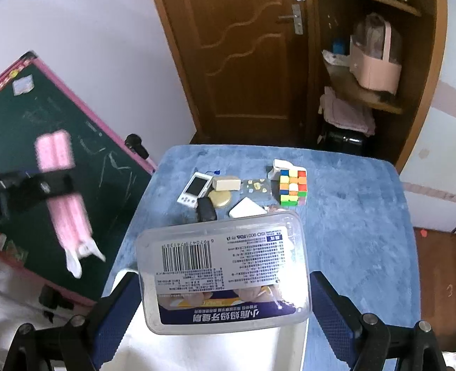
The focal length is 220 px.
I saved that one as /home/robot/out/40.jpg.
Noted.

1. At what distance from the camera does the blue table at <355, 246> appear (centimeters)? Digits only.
35.1
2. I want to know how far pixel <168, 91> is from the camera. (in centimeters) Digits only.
123.7
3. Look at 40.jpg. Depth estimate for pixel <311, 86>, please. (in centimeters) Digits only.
115.4
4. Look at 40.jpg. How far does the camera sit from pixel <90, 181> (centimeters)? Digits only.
53.3
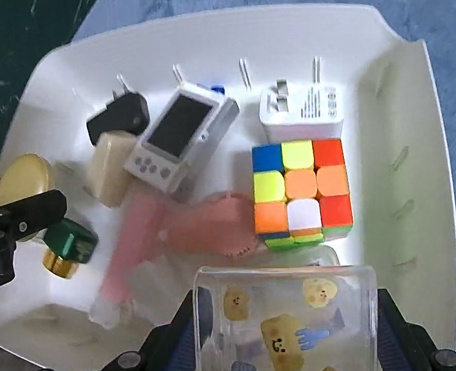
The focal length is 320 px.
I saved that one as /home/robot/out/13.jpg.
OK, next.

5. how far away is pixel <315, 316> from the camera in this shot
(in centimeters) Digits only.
9.3
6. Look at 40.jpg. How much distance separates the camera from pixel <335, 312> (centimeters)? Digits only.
7.0
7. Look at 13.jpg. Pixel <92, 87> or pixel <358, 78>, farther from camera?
pixel <92, 87>
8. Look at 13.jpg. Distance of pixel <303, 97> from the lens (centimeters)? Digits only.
18.9
